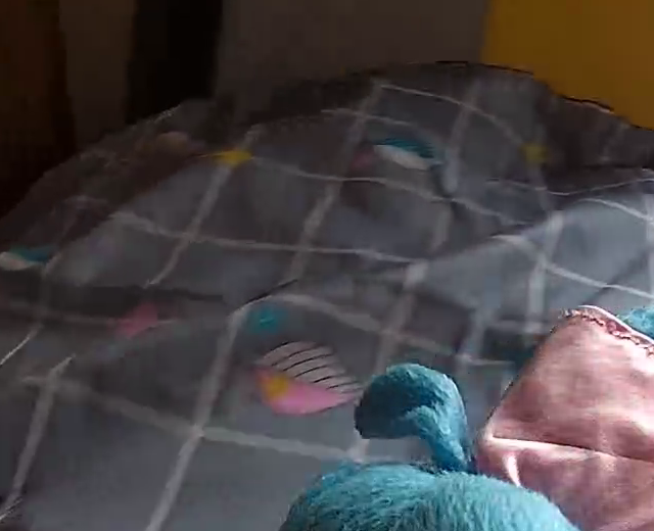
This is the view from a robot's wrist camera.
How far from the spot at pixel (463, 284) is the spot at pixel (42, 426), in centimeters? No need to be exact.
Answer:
approx 31 cm
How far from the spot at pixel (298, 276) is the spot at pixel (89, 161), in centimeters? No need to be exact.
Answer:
approx 39 cm
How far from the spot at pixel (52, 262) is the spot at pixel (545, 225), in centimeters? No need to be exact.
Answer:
approx 42 cm
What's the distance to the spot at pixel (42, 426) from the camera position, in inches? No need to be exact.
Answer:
The depth is 15 in.
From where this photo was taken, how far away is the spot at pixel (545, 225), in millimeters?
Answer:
Depth: 508 mm.
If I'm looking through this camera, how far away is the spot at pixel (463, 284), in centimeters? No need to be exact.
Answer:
It's roughly 46 cm from the lens.
